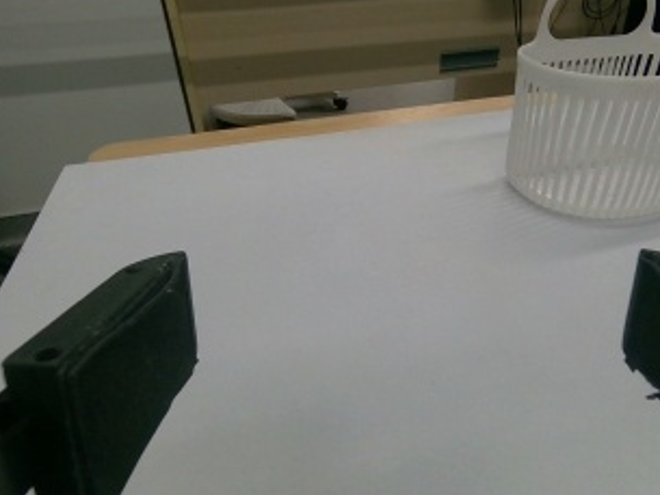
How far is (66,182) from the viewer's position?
38.1cm

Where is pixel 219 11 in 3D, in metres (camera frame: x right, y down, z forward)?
(-0.295, -0.634, 1.269)

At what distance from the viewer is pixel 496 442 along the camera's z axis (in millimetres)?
178

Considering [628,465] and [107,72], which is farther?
[107,72]

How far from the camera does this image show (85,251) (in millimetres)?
301

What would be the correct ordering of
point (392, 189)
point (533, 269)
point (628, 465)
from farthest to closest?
1. point (392, 189)
2. point (533, 269)
3. point (628, 465)

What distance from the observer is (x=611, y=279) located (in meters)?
0.25

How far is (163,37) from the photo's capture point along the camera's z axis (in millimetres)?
1248

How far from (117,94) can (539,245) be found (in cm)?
130.2

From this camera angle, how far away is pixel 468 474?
0.17 m

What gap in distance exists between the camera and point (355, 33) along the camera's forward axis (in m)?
1.38

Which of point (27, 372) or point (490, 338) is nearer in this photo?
point (27, 372)

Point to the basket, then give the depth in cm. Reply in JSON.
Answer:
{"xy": [617, 135], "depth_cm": 25.7}

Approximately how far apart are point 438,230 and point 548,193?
77mm

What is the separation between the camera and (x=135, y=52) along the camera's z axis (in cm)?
125.0

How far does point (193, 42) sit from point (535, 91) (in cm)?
123.7

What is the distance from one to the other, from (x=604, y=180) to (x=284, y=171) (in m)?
0.23

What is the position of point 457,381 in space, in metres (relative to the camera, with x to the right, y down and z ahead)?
(0.056, 0.059, 0.202)
